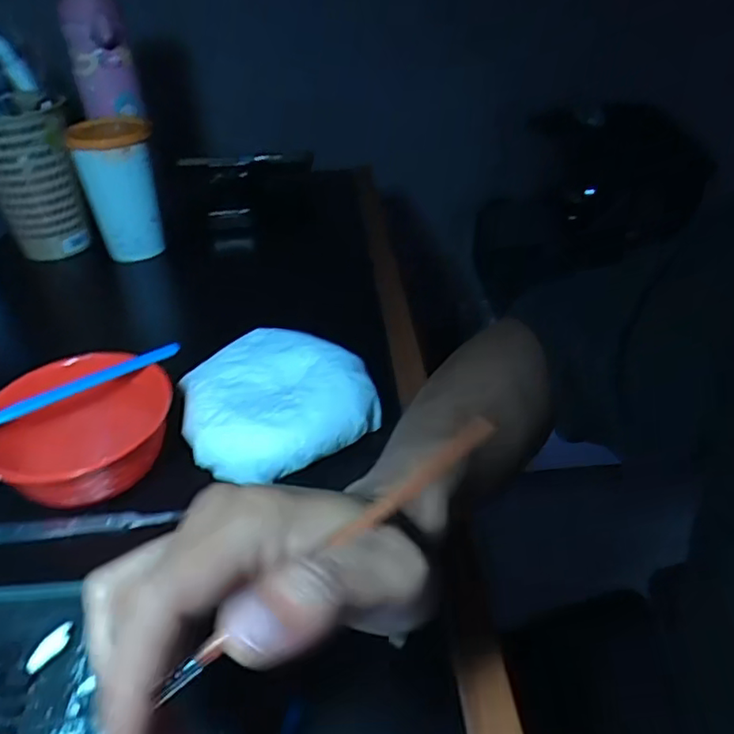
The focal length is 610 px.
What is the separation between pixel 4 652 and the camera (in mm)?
300

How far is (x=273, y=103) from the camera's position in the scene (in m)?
1.010

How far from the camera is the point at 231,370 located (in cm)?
41.5

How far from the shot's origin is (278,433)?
37.2 cm

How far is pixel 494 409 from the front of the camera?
1.172 feet

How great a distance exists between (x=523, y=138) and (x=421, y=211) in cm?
20.5

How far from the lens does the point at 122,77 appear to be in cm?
61.3

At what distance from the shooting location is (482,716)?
0.271 m

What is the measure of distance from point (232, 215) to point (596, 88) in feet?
2.144

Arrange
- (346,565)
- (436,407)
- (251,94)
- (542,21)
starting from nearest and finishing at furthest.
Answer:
(346,565) → (436,407) → (542,21) → (251,94)

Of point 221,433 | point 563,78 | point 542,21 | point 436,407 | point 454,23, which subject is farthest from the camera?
point 563,78

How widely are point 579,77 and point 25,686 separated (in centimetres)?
100.0

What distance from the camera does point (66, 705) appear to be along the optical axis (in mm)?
274

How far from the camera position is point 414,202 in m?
1.054

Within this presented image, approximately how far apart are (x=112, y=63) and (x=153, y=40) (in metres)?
0.398

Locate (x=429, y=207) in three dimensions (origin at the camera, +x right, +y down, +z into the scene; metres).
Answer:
(0.111, -0.282, 1.076)

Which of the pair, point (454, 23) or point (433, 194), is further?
point (433, 194)

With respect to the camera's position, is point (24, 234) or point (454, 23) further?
point (454, 23)

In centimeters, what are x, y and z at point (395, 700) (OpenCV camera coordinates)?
(1.3, 15.2, 27.7)

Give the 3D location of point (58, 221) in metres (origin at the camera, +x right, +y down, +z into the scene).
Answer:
(-0.312, -0.148, 0.616)

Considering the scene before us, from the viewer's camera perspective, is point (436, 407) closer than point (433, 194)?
Yes

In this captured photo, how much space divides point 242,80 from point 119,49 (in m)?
0.426

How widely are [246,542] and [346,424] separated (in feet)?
0.641
